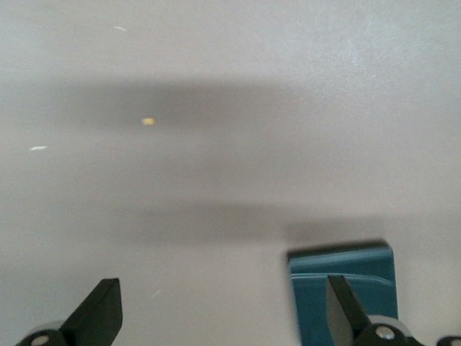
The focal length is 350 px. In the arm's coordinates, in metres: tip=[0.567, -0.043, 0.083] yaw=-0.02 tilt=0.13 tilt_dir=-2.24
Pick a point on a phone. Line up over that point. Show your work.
Phone: pixel (311, 310)
Where the gripper would land: (240, 210)
Offset right in the image ≈ 0.053 m
Offset up in the image ≈ -0.076 m
Image right, in the arm's axes = (cos(yaw), sin(yaw)) = (cos(-0.02), sin(-0.02)) = (1.000, -0.020)
Image up, in the arm's axes = (-sin(yaw), cos(yaw)) = (0.020, 1.000)
Move = offset right × image right + offset up × image up = 0.053 × (1.000, -0.020) + (-0.076) × (0.020, 1.000) = (0.051, -0.077) m
Goal = tip + move = (0.567, -0.043) + (0.051, -0.077) = (0.618, -0.120) m
Distance to move = √(0.051² + (-0.077)²) = 0.092 m
Lined up already (within 0.02 m)? 0.092 ≥ 0.02, so no
